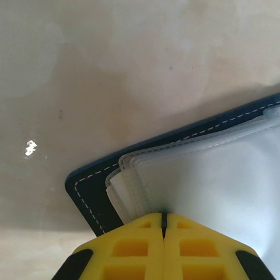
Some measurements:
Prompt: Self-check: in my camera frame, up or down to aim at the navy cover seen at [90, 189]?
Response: up

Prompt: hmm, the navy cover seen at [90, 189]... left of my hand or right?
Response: left

